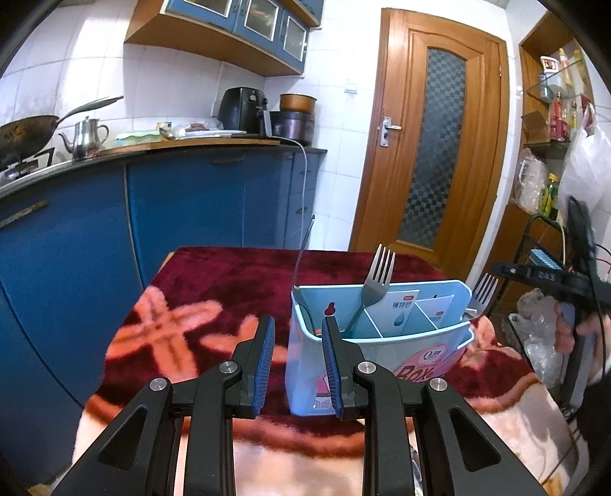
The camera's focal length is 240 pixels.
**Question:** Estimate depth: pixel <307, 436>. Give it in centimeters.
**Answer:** Roughly 16.0 centimeters from the viewpoint.

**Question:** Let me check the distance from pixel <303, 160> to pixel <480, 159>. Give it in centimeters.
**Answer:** Roughly 105.6 centimeters.

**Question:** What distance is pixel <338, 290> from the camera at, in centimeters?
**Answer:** That's 19.0 centimeters.

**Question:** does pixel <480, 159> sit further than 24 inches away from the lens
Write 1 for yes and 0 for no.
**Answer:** 1

